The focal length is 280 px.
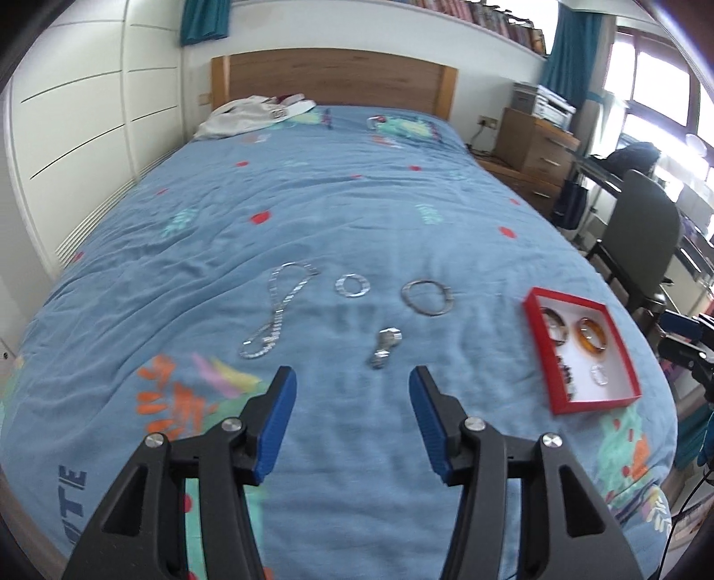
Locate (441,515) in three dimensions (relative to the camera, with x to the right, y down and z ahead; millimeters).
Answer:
(81, 199, 187)

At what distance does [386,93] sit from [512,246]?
1444 mm

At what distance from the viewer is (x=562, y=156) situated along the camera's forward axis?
1.310m

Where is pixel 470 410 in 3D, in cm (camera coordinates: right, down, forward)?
(12.8, 12.0, 26.5)

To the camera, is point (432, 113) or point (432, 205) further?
point (432, 113)

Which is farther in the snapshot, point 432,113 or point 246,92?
point 432,113

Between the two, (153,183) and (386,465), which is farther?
(153,183)

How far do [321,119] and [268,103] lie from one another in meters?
0.306

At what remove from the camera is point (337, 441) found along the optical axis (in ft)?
0.778

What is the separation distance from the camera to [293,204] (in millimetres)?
522

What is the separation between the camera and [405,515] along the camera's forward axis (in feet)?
0.619

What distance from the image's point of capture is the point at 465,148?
1236 millimetres

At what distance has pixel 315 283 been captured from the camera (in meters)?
0.373

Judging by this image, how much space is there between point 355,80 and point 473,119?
879 mm

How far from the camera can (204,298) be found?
0.333 m

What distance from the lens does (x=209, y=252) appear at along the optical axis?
395 mm

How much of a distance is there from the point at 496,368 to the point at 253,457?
12.35 inches

